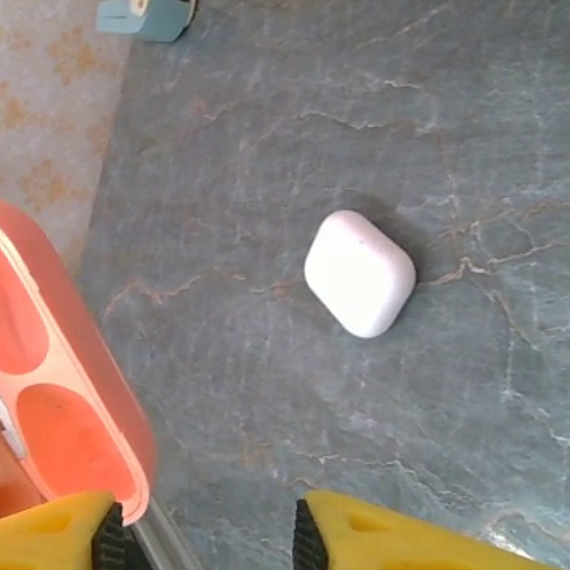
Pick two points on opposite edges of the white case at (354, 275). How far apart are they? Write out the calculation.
Real span ~ 4.3 cm
Edge pixels: (327, 308), (387, 237)
Apparent span = sqrt((387 - 327)**2 + (308 - 237)**2) = 93 px
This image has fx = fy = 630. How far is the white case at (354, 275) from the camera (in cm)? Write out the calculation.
Distance = focal length * real span / apparent span = 630 * 4.3 / 93 = 29.1 cm
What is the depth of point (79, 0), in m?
0.639
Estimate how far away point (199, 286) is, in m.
0.437
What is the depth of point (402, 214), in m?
0.285
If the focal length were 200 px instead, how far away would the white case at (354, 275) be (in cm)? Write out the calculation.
Distance = focal length * real span / apparent span = 200 * 4.3 / 93 = 9.2 cm
